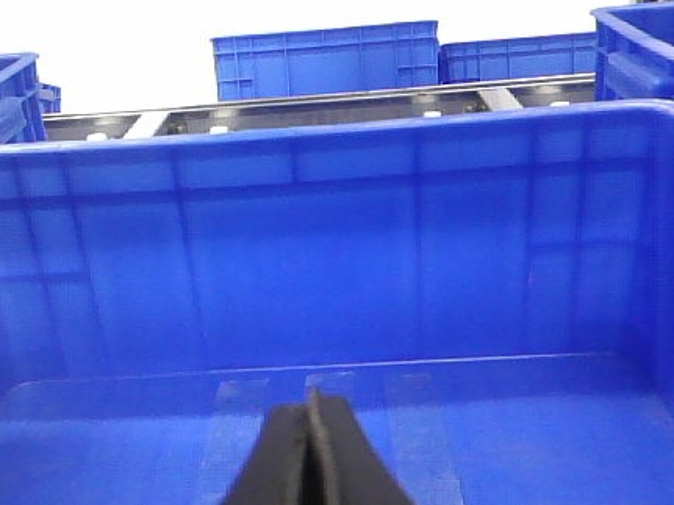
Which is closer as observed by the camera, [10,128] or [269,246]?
[269,246]

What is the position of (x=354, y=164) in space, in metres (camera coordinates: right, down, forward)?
(0.010, -0.050, 0.442)

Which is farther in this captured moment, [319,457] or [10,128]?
[10,128]

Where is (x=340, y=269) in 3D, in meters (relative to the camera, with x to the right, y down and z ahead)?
(0.002, 0.010, 0.469)

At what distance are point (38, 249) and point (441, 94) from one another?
0.767 metres

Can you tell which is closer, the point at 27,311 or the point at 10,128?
the point at 27,311

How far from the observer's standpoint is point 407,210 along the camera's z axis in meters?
0.453

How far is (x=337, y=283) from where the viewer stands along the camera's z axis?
0.473 meters

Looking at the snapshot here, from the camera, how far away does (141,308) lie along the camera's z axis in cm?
47.8

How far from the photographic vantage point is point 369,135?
1.427 ft

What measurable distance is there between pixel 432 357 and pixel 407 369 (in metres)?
0.018

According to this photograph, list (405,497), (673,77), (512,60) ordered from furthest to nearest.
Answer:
1. (512,60)
2. (673,77)
3. (405,497)

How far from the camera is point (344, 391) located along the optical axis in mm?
473

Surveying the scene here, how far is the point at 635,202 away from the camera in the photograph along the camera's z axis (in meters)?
0.455

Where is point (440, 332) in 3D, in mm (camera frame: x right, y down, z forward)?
(64, 50, 488)

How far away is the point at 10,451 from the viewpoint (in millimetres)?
442

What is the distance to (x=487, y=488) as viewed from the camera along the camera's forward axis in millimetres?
402

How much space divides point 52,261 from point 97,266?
0.091ft

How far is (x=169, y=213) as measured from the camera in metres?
0.452

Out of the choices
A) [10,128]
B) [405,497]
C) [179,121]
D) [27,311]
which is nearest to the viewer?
[405,497]

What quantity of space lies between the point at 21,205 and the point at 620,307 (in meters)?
0.367

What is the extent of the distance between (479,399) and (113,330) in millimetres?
230

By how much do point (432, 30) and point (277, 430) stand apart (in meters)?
1.477
